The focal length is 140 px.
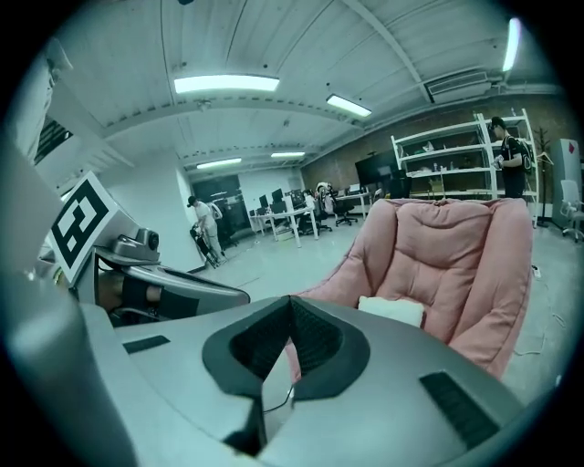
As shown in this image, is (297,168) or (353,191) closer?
(353,191)

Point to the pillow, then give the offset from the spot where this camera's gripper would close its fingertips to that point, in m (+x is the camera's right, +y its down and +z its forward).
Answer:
[391,311], offset (0.333, 0.211, 0.257)

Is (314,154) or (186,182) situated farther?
(314,154)

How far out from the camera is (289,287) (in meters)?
1.593

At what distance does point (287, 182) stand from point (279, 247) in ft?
10.206

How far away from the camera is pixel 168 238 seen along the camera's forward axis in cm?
222.4

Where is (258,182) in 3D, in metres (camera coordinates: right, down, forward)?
(-1.258, -1.833, 4.896)

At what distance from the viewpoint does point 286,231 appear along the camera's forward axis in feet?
11.714

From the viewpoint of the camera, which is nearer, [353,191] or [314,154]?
[353,191]

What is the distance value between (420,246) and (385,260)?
0.488 ft

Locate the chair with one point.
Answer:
[447, 241]

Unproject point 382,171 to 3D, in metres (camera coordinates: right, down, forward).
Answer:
(2.209, -1.499, 2.873)

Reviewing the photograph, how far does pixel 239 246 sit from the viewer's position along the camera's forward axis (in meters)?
3.768

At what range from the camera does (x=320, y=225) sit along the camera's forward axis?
11.623 feet

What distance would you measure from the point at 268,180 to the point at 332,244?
12.072 feet

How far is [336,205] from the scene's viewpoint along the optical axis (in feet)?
11.808

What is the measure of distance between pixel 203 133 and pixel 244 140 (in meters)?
1.120

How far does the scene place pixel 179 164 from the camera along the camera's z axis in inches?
104.92

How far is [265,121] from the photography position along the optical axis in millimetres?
2513
